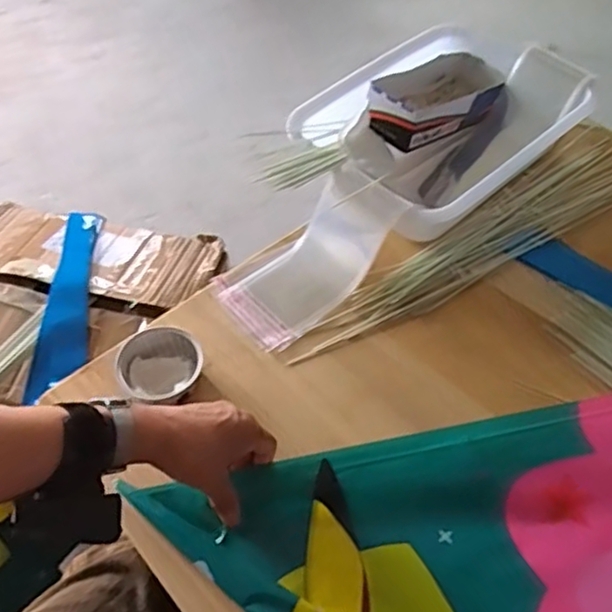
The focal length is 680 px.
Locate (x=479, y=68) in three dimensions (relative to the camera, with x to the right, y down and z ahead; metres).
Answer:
(0.237, -0.326, 0.933)

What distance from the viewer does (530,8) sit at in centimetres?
229.3

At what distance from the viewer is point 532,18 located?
2261 millimetres

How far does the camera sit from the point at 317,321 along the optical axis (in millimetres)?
723

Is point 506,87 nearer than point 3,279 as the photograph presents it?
Yes

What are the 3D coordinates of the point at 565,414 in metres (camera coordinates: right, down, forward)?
(0.243, 0.102, 0.640)

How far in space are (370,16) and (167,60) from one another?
2.119ft

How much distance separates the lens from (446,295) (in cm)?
74.1

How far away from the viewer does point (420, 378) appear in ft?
2.248

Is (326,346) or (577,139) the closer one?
(326,346)

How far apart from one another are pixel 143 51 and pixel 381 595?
1.904 m

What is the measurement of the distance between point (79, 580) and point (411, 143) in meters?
0.585

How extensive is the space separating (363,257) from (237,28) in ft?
5.523

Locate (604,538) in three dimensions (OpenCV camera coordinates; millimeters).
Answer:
(253, 197, 582)

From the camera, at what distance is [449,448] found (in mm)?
621

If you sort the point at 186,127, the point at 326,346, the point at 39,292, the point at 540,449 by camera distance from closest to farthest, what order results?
the point at 540,449 → the point at 326,346 → the point at 39,292 → the point at 186,127

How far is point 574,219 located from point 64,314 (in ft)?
2.261

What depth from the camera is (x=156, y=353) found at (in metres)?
0.689

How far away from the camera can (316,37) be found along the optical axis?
2094mm

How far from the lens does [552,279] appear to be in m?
0.762

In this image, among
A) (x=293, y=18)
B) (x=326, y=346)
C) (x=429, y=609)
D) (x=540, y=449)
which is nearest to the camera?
(x=429, y=609)

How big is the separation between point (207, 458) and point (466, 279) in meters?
0.365

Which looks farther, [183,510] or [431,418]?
[431,418]
